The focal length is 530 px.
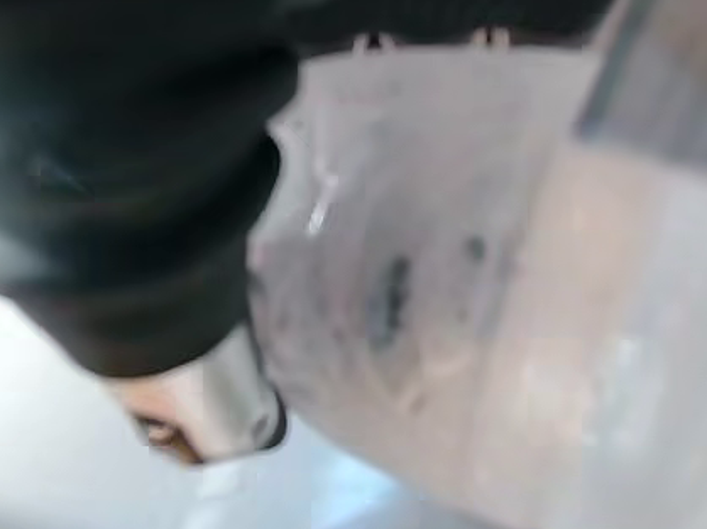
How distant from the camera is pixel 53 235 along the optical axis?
67mm

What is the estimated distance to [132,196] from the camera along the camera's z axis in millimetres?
64

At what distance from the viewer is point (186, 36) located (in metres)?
0.058

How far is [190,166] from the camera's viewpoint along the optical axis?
0.217 ft

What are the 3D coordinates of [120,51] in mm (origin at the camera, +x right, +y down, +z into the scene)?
(-23, -20, 54)

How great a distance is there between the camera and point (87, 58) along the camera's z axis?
0.053 m

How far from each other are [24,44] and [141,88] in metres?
0.011

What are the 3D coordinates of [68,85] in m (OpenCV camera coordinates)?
(-0.028, -0.017, 0.054)

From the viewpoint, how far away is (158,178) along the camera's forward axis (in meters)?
0.064

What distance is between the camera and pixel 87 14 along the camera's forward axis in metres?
0.050

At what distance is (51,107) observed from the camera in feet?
0.181

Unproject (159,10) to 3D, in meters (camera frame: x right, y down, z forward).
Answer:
(-0.018, -0.024, 0.054)

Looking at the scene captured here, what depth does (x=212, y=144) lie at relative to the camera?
6.6 centimetres
